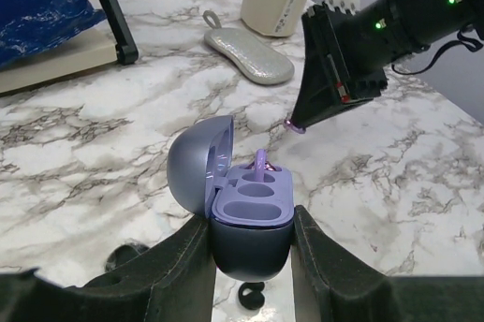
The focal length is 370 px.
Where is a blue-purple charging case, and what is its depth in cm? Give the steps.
Pixel: (247, 205)
Edge pixels: (194, 125), (283, 266)
Size in the image = sqrt((283 - 194)^2 + (266 - 125)^2) = 167 px
Real size ≈ 5.7 cm
Distance from the camera = focal length * real size / size in the image = 370 * 5.7 / 167 = 12.6 cm
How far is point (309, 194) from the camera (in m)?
0.414
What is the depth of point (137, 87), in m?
0.459
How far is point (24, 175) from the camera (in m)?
0.330
